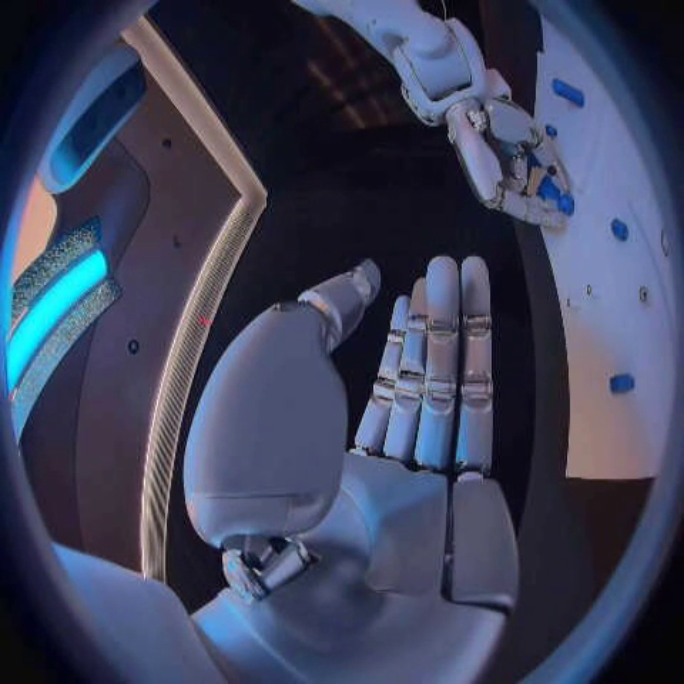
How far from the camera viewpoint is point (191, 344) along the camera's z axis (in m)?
1.09

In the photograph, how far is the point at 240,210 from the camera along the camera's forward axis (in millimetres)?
1463

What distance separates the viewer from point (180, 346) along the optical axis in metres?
1.03

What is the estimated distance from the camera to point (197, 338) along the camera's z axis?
112.8 centimetres
